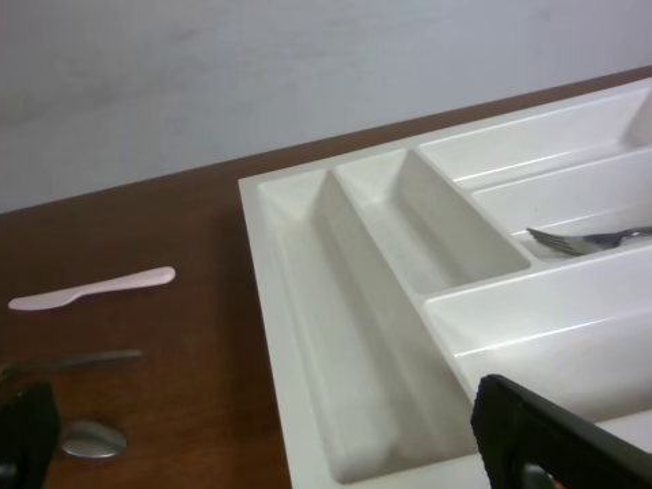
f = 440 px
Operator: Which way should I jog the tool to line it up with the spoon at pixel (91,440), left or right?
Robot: left
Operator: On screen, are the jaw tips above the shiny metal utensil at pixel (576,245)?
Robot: no
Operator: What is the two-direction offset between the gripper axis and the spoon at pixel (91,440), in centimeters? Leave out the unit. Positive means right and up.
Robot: (-11.3, -16.3)
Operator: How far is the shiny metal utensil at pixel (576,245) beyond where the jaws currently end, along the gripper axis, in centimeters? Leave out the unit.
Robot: 23.5
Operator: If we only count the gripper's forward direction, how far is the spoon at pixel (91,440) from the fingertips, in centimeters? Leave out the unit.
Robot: 12.5
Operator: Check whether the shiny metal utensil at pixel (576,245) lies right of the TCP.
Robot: yes
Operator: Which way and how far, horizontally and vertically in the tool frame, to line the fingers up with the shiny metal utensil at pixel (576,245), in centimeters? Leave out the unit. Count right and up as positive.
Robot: (23.9, -7.7)
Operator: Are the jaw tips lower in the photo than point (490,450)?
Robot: no
